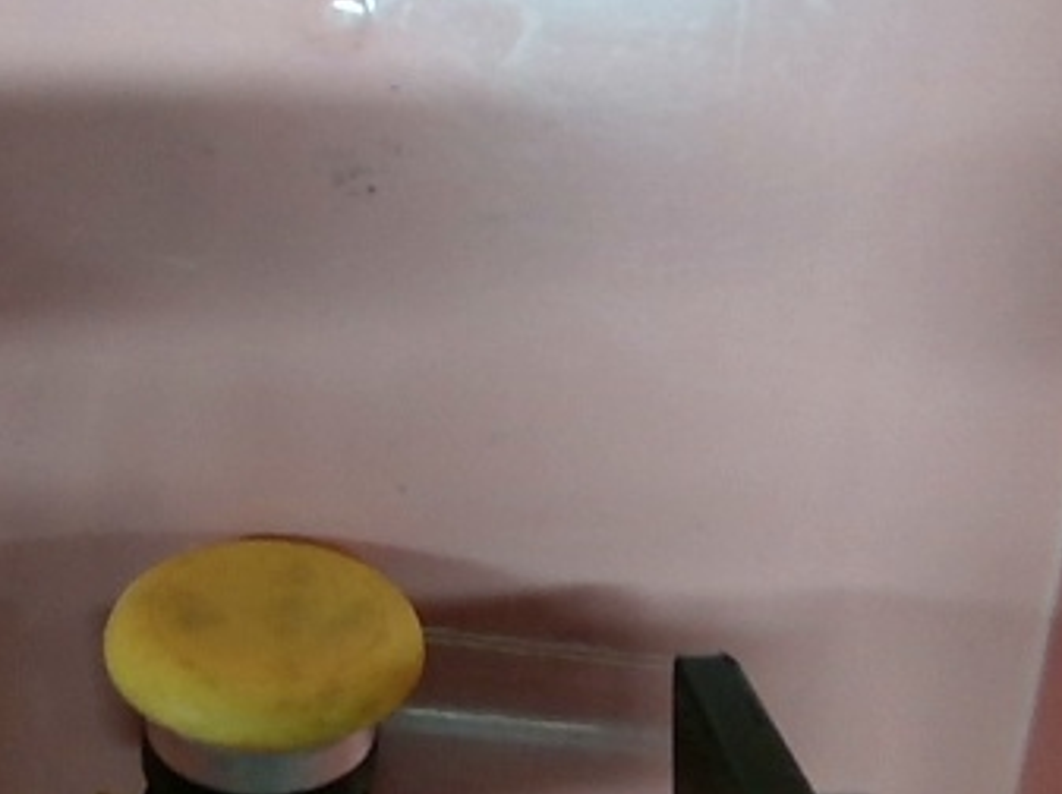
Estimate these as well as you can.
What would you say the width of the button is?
3.9 cm
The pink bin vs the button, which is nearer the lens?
the button
